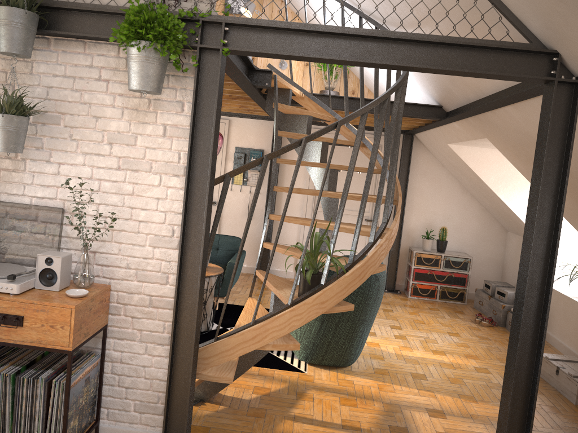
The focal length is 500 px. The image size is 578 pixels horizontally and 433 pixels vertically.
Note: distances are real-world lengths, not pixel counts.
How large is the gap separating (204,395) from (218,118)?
204cm

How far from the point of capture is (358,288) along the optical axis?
4241mm

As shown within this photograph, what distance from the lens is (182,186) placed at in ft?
9.41

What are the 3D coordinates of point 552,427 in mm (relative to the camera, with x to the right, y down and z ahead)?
(1983, 1748, 3758)

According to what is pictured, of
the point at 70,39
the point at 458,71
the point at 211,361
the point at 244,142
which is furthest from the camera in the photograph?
the point at 244,142

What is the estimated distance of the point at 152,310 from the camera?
292 centimetres

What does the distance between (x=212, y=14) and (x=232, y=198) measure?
4.97 metres

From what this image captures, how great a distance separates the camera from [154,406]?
9.71 feet

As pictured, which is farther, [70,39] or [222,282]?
[222,282]

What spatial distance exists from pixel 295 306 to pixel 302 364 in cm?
160

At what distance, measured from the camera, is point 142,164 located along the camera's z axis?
2.87m

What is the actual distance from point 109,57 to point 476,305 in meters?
5.97

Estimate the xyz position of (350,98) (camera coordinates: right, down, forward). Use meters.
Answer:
(0.64, -0.99, 5.16)

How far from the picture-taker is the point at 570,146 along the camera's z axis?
263cm

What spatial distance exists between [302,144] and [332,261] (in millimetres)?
808

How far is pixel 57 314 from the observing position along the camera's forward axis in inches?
97.7

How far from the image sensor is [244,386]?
3901mm

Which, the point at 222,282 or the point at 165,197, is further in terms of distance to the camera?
the point at 222,282

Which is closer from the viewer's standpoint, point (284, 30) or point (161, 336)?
point (284, 30)

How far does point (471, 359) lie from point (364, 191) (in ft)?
8.79

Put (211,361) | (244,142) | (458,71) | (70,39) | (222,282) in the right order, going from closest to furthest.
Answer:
1. (458,71)
2. (70,39)
3. (211,361)
4. (222,282)
5. (244,142)

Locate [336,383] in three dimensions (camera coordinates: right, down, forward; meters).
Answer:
(0.39, 1.55, 4.12)

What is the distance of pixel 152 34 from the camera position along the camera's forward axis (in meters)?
2.48
